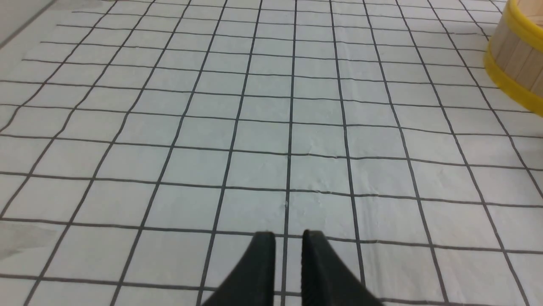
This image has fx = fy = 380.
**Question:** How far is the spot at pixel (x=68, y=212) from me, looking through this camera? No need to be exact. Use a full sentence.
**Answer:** Relative to the camera, the spot at pixel (x=68, y=212) sits at a depth of 26 centimeters.

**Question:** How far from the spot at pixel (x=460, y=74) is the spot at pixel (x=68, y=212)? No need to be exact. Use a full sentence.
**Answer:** From the spot at pixel (x=68, y=212) to the spot at pixel (x=460, y=74) it is 39 centimeters.

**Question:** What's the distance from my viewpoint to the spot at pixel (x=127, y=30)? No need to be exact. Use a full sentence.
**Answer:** Along the camera's viewing axis, the spot at pixel (x=127, y=30) is 45 centimeters out.

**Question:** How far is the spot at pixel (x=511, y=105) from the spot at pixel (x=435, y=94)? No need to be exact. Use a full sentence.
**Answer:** The actual distance between the spot at pixel (x=511, y=105) and the spot at pixel (x=435, y=94) is close to 7 centimeters.

